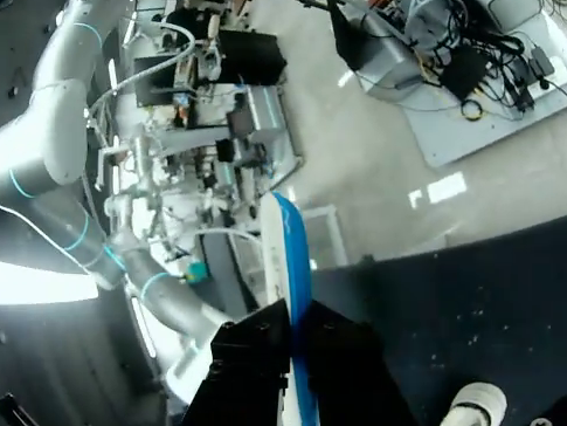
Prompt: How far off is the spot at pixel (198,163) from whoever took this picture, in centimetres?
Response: Roughly 380.1 centimetres

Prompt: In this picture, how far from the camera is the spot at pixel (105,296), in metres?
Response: Roughly 3.768 metres

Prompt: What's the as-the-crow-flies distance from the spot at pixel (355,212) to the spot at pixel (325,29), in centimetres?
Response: Roughly 121.4 centimetres

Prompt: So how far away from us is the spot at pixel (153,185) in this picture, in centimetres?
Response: Roughly 161.9 centimetres

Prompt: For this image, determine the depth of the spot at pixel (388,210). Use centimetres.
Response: Roughly 114.6 centimetres

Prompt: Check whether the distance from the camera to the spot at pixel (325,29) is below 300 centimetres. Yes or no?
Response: Yes

